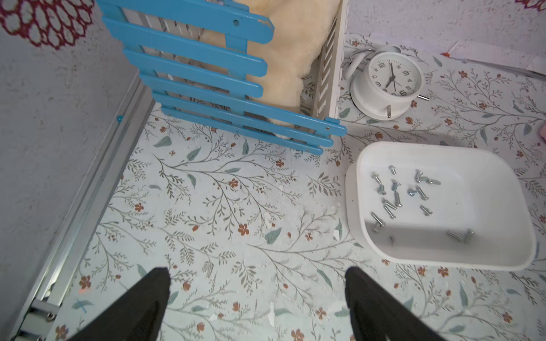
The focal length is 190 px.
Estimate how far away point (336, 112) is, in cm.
26.6
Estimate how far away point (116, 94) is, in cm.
40.7
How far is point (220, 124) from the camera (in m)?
0.337
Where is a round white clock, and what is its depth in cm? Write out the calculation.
Location: (387, 85)
Edge pixels: (365, 66), (409, 105)
Size in pixels = √((409 - 365)² + (105 - 66)²) = 59 px
Real size ≈ 10.1 cm
Distance = focal length · real size / size in pixels = 190 · 10.1 / 59 = 32.5 cm
